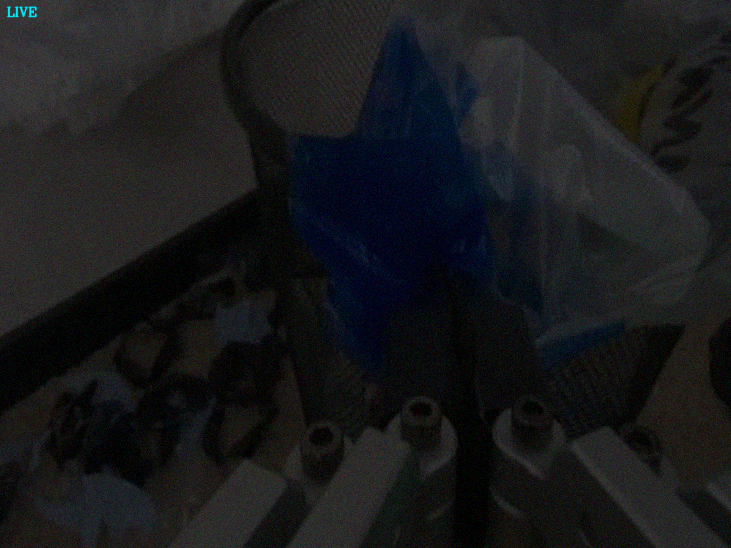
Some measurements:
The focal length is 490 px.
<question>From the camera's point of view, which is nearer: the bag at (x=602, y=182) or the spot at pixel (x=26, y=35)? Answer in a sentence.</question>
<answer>The bag at (x=602, y=182) is nearer.</answer>
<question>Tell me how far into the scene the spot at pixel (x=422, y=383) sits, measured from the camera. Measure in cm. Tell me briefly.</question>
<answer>Around 9.3 cm.</answer>
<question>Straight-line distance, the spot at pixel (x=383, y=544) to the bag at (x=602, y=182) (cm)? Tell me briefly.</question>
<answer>About 9.7 cm, straight-line.</answer>
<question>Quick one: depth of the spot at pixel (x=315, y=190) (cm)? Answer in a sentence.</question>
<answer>It's about 13.0 cm away.</answer>
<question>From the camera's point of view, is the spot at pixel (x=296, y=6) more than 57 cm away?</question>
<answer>no</answer>
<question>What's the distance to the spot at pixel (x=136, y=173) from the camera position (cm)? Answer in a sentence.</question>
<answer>The camera is 46.0 cm from the spot at pixel (x=136, y=173).</answer>
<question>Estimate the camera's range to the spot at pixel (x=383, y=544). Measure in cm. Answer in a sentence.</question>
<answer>It's 6.8 cm away.</answer>
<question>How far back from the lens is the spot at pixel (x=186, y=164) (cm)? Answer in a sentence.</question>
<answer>The camera is 49.0 cm from the spot at pixel (x=186, y=164).</answer>
